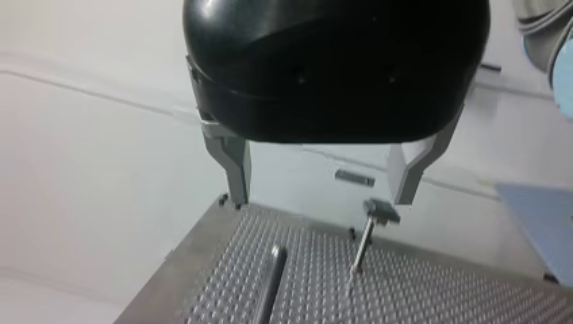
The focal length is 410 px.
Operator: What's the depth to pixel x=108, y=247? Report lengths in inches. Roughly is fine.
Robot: 53 in
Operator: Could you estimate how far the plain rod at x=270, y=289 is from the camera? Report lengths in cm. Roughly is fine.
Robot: 27 cm
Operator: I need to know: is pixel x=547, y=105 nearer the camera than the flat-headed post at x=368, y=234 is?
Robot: no
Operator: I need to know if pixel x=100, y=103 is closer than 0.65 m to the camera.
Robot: no
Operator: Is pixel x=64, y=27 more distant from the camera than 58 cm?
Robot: yes
